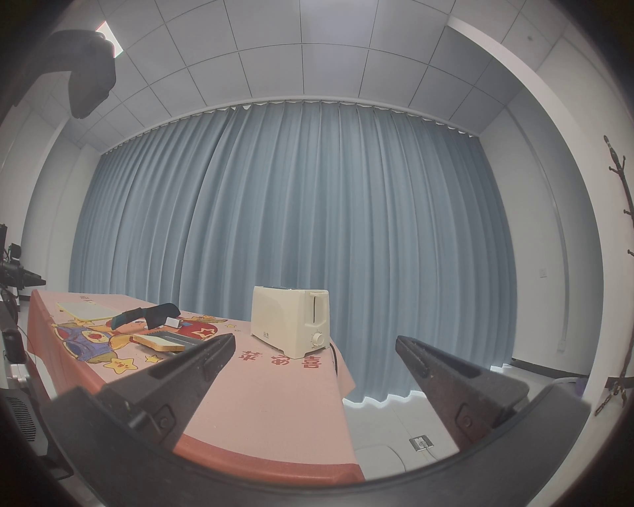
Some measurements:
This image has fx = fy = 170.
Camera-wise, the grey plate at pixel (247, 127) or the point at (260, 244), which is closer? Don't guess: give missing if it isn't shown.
missing
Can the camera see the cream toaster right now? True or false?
true
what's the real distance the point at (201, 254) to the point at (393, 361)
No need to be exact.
About 1694 millimetres, straight-line.
